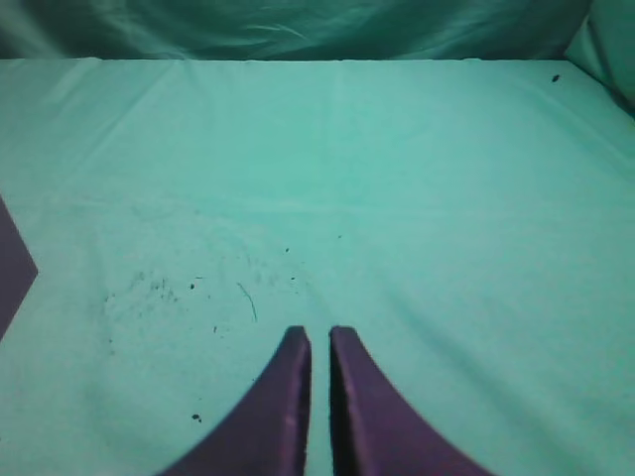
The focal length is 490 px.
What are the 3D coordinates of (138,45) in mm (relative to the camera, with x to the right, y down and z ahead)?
(-260, -251, 703)

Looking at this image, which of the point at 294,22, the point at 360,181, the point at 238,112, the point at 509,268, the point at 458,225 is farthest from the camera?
the point at 294,22

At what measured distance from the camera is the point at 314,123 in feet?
1.674

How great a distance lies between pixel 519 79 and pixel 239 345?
46.2 centimetres

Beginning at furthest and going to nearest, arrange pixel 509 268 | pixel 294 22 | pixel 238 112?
1. pixel 294 22
2. pixel 238 112
3. pixel 509 268

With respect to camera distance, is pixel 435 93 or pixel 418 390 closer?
pixel 418 390

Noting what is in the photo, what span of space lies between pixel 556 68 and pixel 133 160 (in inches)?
19.33

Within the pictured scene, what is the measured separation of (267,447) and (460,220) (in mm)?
322

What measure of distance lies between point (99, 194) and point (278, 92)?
0.810ft

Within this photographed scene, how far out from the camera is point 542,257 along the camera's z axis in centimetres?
33.2

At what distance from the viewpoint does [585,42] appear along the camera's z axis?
578 mm

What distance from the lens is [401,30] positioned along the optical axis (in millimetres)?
643

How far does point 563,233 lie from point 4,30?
78.2cm

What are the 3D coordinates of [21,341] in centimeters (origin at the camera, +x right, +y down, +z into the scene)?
(-18.0, 7.3, 29.6)

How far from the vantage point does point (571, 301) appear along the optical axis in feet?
0.983

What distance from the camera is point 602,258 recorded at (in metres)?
0.328

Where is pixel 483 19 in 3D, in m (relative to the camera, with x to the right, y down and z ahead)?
(0.207, -0.254, 0.621)

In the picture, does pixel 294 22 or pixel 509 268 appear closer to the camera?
pixel 509 268

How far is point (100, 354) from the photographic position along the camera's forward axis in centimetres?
28.5

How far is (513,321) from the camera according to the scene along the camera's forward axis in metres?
0.290

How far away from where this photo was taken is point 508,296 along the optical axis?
306 mm

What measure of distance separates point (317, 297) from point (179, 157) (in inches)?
9.14

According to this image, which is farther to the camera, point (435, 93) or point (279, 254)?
point (435, 93)
